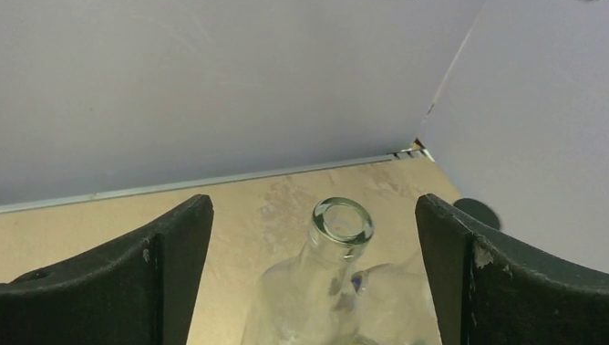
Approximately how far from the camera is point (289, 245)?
484 millimetres

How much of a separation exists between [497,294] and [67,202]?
1.656 feet

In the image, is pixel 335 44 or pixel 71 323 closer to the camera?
pixel 71 323

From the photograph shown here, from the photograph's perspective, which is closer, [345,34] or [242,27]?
[242,27]

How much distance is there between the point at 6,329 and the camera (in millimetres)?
55

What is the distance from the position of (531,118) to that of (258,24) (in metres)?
0.372

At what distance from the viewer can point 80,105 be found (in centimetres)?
44.1

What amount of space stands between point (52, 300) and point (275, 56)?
46.0cm

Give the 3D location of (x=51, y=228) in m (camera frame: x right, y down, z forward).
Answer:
(-0.274, 0.061, 0.437)

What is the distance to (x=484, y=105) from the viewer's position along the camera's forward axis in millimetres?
578

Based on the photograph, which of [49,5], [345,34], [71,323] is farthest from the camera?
[345,34]

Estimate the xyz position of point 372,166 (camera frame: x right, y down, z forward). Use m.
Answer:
(0.108, -0.010, 0.626)

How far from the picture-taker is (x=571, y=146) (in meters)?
0.466

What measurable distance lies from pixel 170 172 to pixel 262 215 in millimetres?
148

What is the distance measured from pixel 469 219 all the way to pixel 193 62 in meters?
0.411

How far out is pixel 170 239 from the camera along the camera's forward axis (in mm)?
109

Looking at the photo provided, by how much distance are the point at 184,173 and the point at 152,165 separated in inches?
1.81

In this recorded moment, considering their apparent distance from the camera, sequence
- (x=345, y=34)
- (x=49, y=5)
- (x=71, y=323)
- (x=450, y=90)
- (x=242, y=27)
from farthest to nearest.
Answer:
(x=450, y=90)
(x=345, y=34)
(x=242, y=27)
(x=49, y=5)
(x=71, y=323)

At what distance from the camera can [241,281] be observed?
0.436 m

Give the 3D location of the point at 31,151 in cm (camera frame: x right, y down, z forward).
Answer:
(-31.0, -2.3, 45.6)

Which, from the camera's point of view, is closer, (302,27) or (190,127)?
(302,27)

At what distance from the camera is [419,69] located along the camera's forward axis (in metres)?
0.606

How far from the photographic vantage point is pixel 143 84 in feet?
1.483
